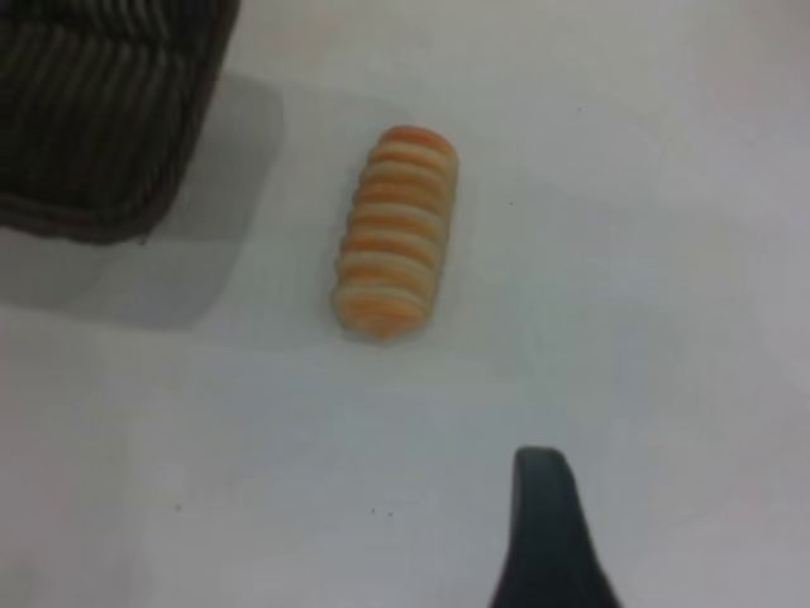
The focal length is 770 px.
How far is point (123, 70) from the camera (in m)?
0.537
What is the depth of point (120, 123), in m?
0.520
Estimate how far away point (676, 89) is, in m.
0.574
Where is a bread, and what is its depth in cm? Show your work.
Location: (394, 229)
Edges: (373, 339), (419, 128)
Size in pixels = sqrt((419 - 373)^2 + (339 - 128)^2) = 216 px
Real size: about 14.3 cm
Distance from the camera = focal length * real size / size in pixels = 770 * 14.3 / 216 = 51.0 cm
